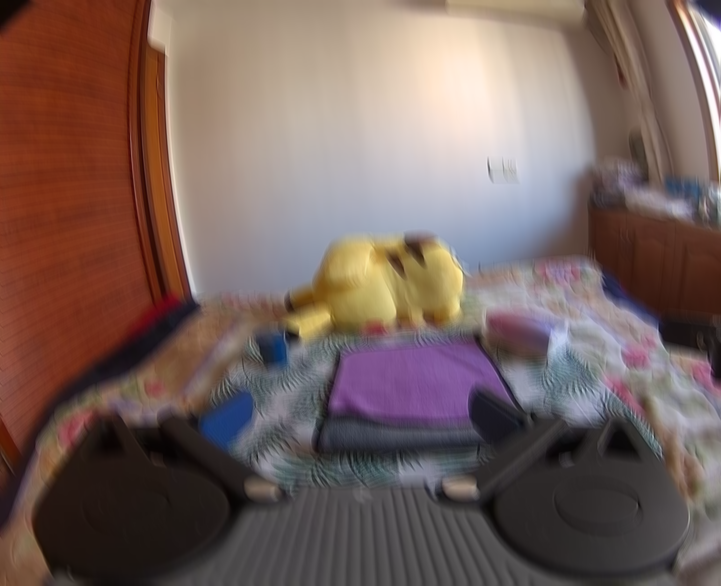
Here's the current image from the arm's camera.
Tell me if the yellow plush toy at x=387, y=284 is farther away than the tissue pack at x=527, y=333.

yes

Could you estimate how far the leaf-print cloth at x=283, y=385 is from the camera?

roughly 56.0 centimeters

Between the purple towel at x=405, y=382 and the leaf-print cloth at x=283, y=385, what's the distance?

roughly 20.9 centimeters

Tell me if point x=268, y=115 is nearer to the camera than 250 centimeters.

yes

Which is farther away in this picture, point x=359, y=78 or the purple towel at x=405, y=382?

point x=359, y=78

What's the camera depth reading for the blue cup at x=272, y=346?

roughly 60.5 centimeters

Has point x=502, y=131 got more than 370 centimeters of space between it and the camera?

no

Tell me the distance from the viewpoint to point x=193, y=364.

roughly 64.9 centimeters

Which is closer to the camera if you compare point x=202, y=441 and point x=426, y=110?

point x=202, y=441

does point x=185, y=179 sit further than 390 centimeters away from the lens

no

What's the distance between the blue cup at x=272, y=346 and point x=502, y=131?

roughly 166.2 centimeters

